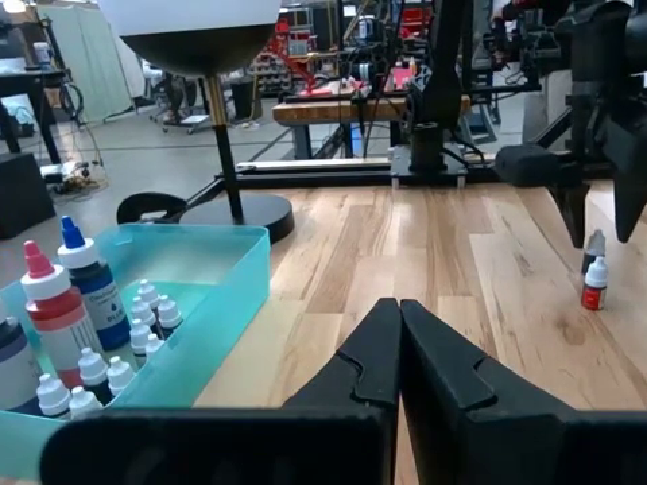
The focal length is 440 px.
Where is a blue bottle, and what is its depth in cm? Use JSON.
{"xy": [89, 271], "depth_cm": 35.9}
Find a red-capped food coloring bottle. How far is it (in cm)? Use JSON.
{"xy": [54, 305], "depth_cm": 31.5}
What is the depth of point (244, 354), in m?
0.366
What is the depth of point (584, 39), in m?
0.361
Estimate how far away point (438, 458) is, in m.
0.072
